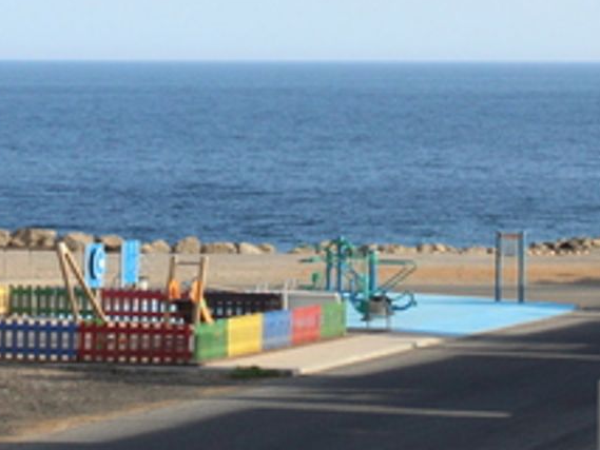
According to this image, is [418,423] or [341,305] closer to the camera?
[418,423]

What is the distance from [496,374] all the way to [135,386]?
5.31 metres

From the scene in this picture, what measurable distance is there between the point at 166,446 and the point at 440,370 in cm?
853

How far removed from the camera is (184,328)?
100 ft

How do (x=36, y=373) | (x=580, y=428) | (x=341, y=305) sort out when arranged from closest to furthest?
(x=580, y=428), (x=36, y=373), (x=341, y=305)

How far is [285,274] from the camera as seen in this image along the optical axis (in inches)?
2032

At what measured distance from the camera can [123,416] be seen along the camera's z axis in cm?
2503

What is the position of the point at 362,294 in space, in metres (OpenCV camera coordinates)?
(1.17, 1.32, 39.44)

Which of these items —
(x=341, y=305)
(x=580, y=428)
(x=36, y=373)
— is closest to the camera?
(x=580, y=428)

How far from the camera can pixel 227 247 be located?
69.1 m

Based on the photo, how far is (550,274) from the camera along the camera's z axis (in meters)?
52.2

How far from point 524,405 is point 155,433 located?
5243mm

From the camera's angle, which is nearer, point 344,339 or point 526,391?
point 526,391

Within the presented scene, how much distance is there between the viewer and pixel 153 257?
60.1m

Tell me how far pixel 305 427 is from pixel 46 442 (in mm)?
3168

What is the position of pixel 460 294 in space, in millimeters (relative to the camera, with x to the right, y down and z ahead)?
(3436, 1491, 44837)

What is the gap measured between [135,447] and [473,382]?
763cm

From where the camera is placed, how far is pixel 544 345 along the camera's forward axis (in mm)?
34133

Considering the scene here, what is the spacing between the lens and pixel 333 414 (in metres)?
25.4

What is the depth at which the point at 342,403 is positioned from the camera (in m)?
26.5

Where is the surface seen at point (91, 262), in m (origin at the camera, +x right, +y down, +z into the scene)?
(-3.58, 0.66, 35.03)

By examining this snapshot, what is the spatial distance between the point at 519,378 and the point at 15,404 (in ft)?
24.3
